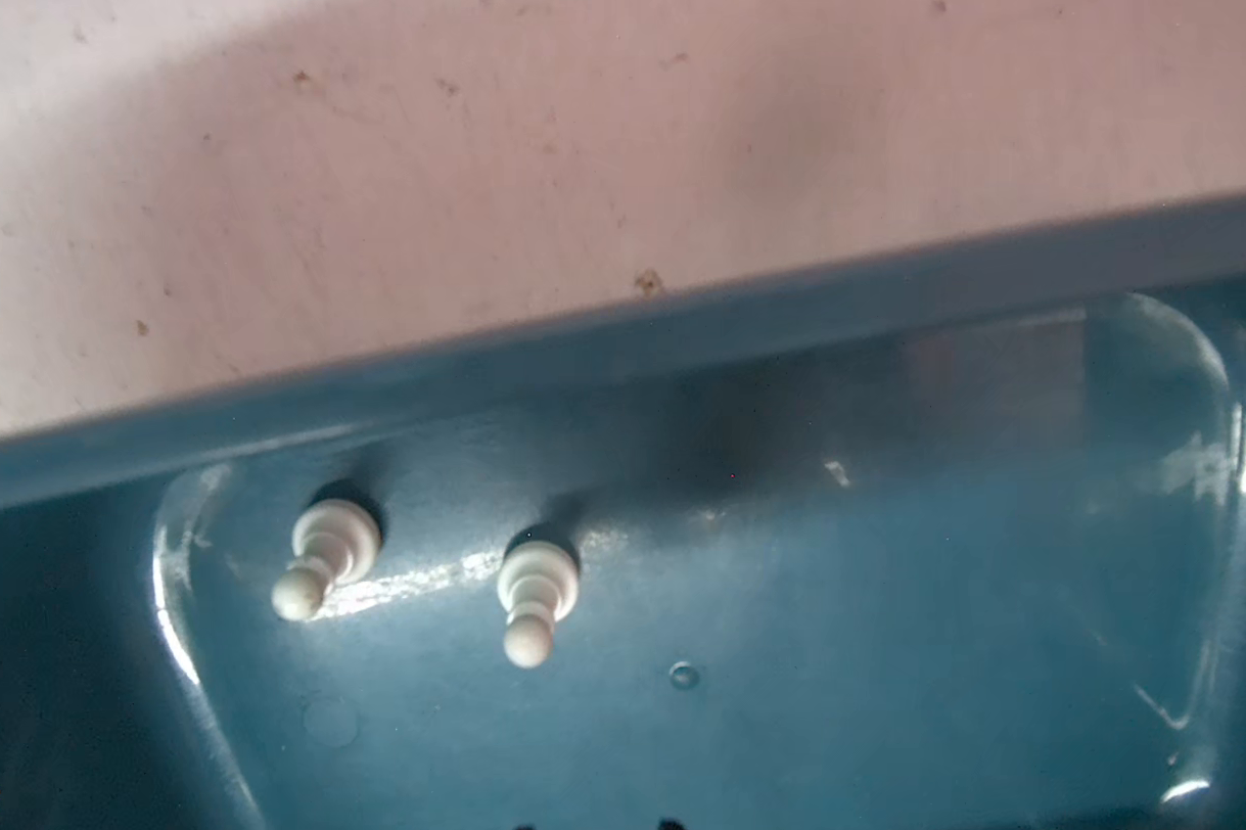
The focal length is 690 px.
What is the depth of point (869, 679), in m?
0.143
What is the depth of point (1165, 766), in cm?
14.7
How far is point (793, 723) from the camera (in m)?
0.147
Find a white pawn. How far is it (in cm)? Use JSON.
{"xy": [334, 539], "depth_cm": 12.7}
